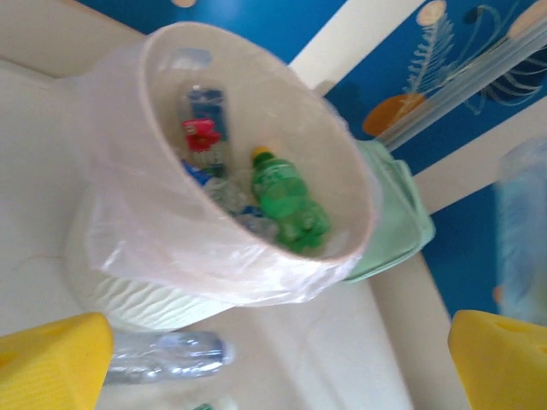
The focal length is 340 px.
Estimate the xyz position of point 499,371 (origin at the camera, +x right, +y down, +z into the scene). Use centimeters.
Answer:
(5.0, 3.7, 7.4)

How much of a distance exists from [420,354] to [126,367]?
668 mm

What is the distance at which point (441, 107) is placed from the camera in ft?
2.674

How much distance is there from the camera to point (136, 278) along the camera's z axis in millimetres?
232

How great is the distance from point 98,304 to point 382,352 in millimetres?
601

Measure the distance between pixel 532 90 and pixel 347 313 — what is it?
60.9 cm

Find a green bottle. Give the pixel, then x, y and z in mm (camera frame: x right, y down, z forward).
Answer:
(286, 201), at (14, -4, 370)

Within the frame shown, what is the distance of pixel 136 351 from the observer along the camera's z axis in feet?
1.235

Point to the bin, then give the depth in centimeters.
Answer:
[256, 73], 39.1 centimeters

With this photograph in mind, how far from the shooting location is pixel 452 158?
0.793m

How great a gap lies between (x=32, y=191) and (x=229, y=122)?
270mm

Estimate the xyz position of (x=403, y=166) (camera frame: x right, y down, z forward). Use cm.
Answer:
(25.3, -7.3, 65.2)

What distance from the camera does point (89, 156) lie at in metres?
0.257

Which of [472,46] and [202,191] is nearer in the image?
[202,191]

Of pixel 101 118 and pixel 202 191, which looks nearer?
pixel 202 191

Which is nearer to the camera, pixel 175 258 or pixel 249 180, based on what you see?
pixel 175 258

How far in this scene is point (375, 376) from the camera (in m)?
0.677

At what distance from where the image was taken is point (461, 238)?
0.750m

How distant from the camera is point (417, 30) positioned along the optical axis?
64.0 centimetres
